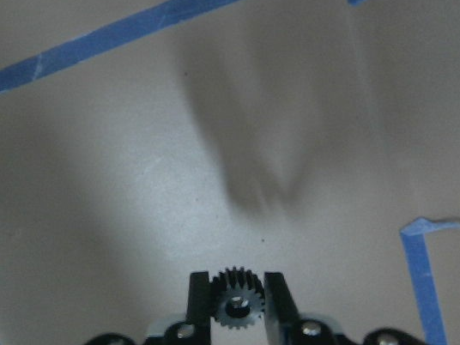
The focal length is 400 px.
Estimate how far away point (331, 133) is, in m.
0.176
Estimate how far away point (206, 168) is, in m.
0.188
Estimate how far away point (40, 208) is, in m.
0.204
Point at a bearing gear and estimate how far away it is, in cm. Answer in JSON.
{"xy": [238, 291], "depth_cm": 14.6}
